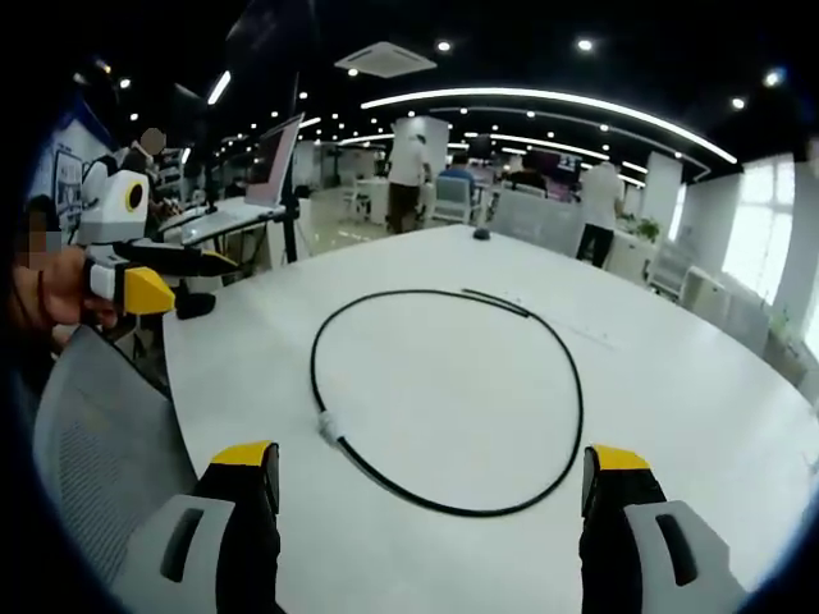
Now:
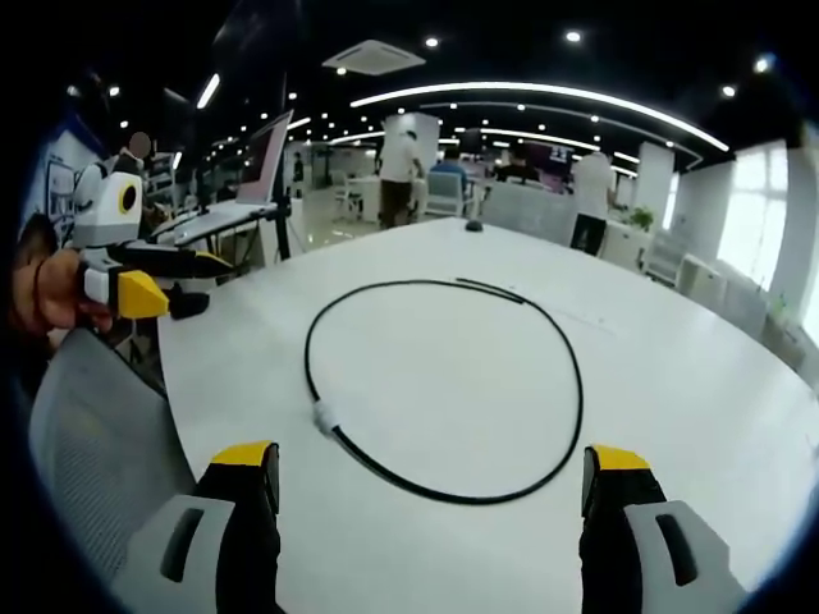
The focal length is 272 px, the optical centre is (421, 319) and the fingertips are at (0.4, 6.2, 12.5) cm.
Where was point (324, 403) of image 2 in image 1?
[329, 413]
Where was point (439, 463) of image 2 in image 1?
[441, 476]
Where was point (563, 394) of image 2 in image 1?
[563, 406]
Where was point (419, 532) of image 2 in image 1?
[419, 543]
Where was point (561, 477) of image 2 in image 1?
[560, 490]
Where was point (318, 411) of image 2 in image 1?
[323, 421]
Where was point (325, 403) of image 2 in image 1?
[331, 413]
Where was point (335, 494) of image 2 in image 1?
[339, 502]
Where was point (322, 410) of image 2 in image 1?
[328, 420]
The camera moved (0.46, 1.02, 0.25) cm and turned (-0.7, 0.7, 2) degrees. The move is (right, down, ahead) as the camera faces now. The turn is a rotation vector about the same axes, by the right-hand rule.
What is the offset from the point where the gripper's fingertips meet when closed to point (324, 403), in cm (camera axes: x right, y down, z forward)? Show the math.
Same point in image 1: (329, 413)
Lens distortion: small
Corrected for the turn = (329, 413) rotated by (0.7, -0.7, -2) degrees = (329, 413)
Shift in y = 413 - 403 = 10 px
Pixels from centre = 413 - 319 = 94 px
Depth = (focal length * move down - pixels from centre * move ahead) / shift = (272 * 1.02 - 94 * 0.25) / 10 = (277.44 - 23.5) / 10 = 253.94 / 10 = 25.4 cm
Right of the camera ≈ -9.8 cm
Down from the camera ≈ 8.6 cm
From the fingertips = (right, down, depth) - fingertips = (-9.8, 8.6, 25.4) - (0.4, 6.2, 12.5) = (-10.2, 2.4, 12.9) cm
Between the fingers? no
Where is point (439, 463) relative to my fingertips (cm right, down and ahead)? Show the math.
Same point in image 1: (441, 476)
Lens distortion: too large to triangulate
Depth by eye ≈ 21.9 cm
Right of the camera ≈ 1.7 cm
Down from the camera ≈ 13.0 cm
From the fingertips = (right, down, depth) - fingertips = (1.7, 13.0, 21.9) - (0.4, 6.2, 12.5) = (1.3, 6.8, 9.4) cm
Between the fingers? no
